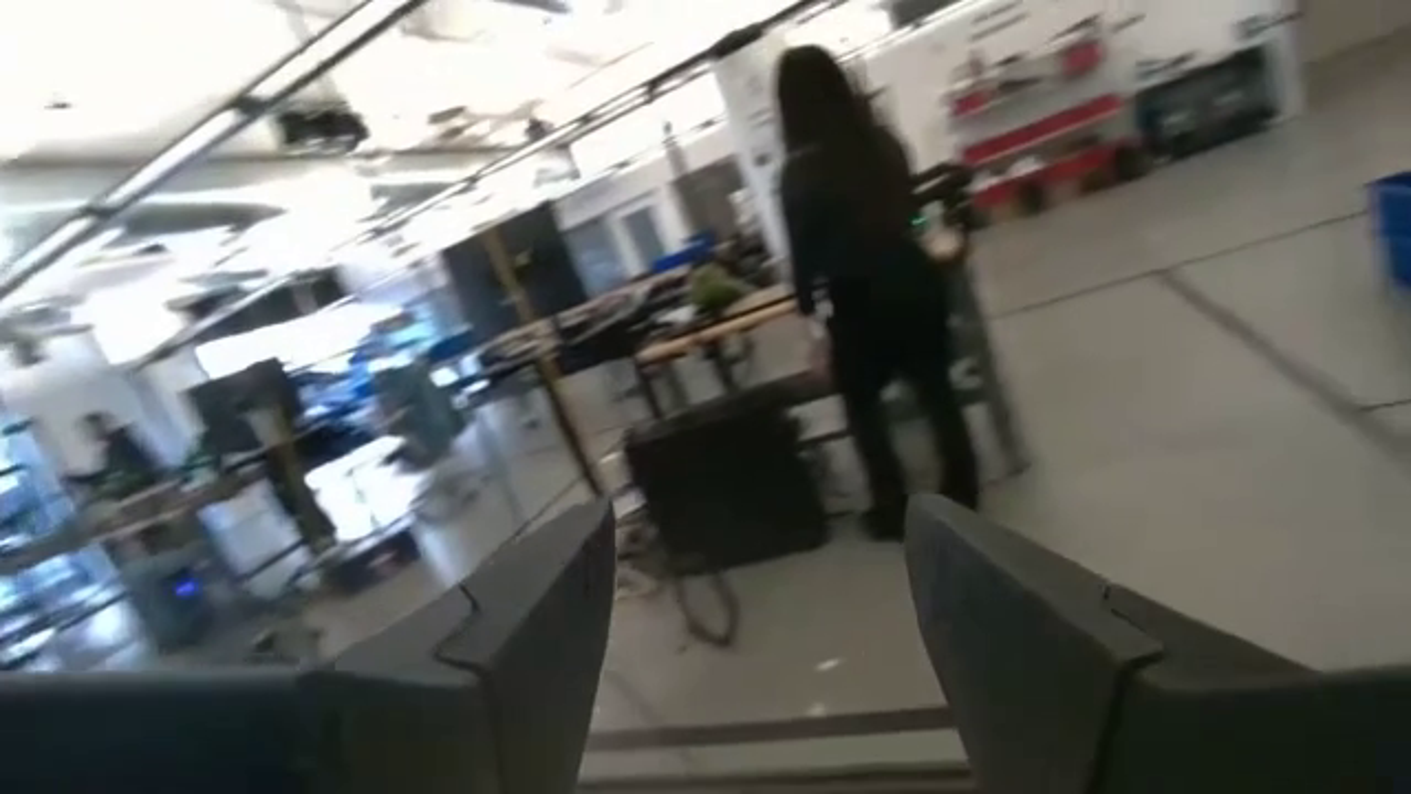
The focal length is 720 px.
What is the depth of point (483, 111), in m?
4.96
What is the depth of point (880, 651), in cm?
191.4
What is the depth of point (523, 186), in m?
5.15
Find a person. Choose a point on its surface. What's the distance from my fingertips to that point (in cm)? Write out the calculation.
Where the fingertips would meet: pixel (767, 524), depth ≈ 10.9 cm
Person: pixel (869, 331), depth ≈ 203.1 cm
Forward = object depth - fingertip depth = 203.1 - 10.9 = 192.2 cm
Right of the fingertips ≈ 47.7 cm
Down from the fingertips ≈ -22.0 cm
Total distance = √(forward² + right² + down²) = √(192.2² + 47.7² + (-22.0)²) = 199.2 cm
